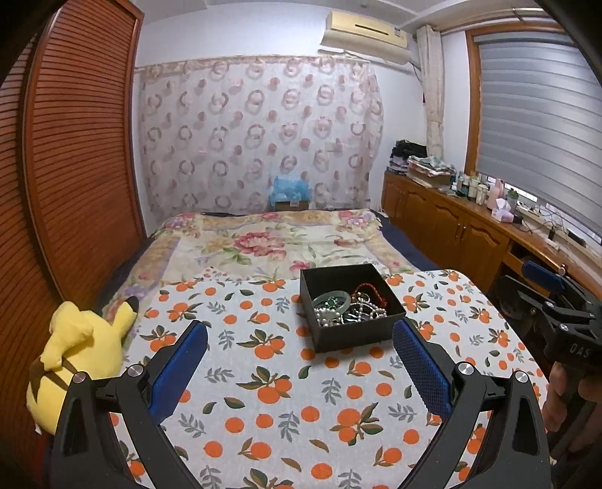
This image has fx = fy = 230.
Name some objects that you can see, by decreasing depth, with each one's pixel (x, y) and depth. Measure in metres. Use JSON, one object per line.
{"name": "blue plastic bag", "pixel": [295, 190], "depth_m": 2.089}
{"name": "wooden cabinet", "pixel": [441, 246], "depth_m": 1.513}
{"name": "floral bed", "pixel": [271, 247], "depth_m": 1.151}
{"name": "wooden cabinet", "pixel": [482, 248], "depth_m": 1.120}
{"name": "black box", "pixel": [314, 282], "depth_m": 0.386}

